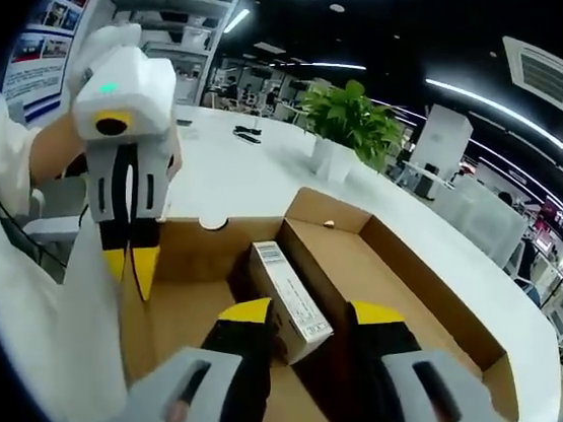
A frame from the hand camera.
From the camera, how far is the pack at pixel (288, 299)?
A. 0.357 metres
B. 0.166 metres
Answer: B. 0.166 metres
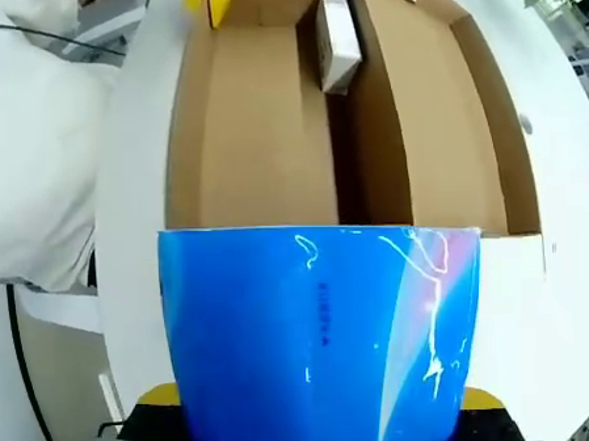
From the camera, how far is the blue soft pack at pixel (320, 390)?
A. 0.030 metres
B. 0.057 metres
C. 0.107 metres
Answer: B. 0.057 metres
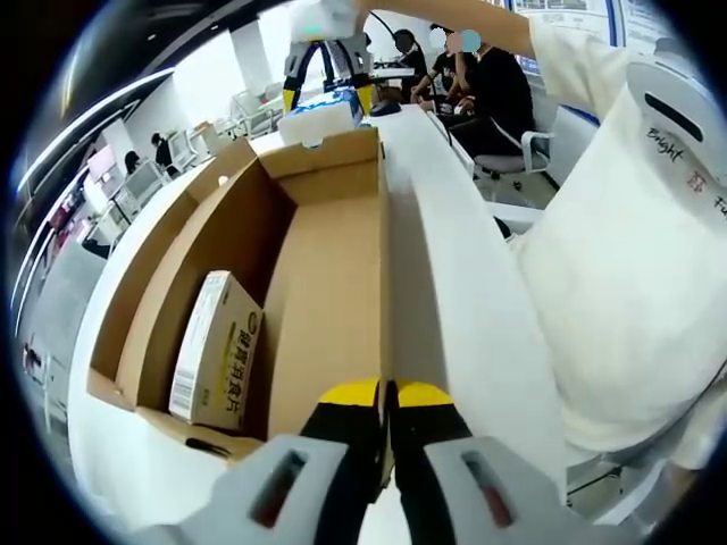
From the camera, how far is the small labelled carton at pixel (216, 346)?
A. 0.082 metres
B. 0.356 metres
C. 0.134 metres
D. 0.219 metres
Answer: C. 0.134 metres
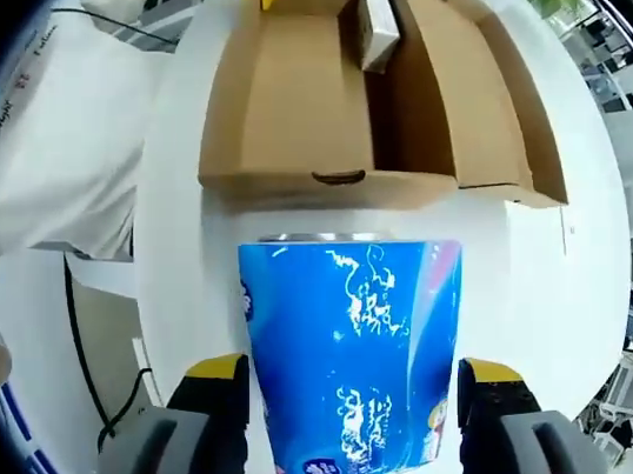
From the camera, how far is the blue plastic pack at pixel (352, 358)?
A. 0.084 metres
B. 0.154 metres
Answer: A. 0.084 metres
